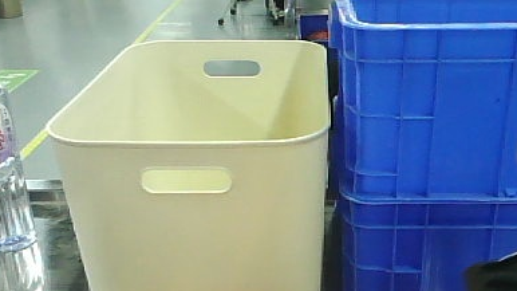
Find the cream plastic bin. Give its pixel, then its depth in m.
(196, 177), 0.948 m
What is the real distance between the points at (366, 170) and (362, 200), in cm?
2.8
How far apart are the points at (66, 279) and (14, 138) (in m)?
0.181
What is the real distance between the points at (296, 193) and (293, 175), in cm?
1.9
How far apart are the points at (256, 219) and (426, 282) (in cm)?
18.5
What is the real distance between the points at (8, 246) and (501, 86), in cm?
64.3
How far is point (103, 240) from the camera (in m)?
0.601
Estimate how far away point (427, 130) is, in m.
0.582
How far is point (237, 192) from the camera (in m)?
0.577
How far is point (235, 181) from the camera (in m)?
0.571
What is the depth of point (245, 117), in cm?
91.2
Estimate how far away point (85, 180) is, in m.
0.573
